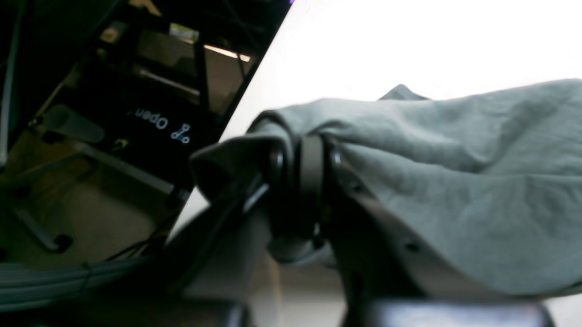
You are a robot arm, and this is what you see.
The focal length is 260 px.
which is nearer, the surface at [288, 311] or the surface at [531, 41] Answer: the surface at [288, 311]
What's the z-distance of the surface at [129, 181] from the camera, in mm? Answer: around 1190 mm
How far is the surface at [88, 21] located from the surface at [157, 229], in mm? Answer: around 860 mm
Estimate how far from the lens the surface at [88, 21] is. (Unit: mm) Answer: around 470 mm
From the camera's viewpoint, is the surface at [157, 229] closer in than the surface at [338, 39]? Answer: no
